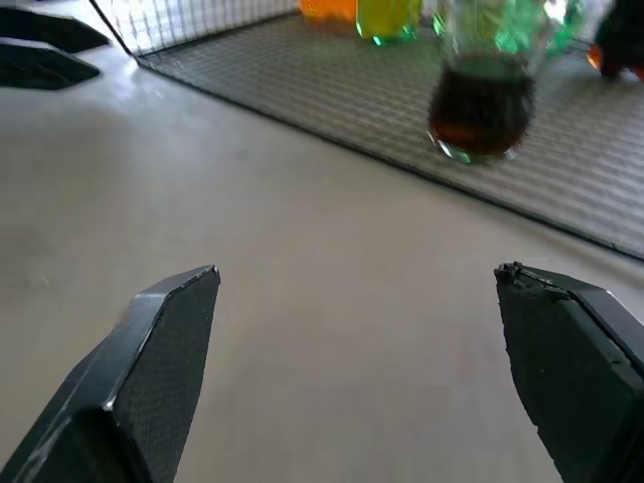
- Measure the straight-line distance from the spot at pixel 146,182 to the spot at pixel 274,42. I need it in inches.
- approximately 8.9 inches
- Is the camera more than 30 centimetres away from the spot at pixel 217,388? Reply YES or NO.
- NO
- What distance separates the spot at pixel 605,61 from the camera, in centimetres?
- approximately 28.4 centimetres
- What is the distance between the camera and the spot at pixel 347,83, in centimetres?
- approximately 29.3 centimetres
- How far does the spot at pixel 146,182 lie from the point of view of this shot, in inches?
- approximately 8.4 inches
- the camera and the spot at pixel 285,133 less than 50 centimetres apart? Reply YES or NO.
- YES
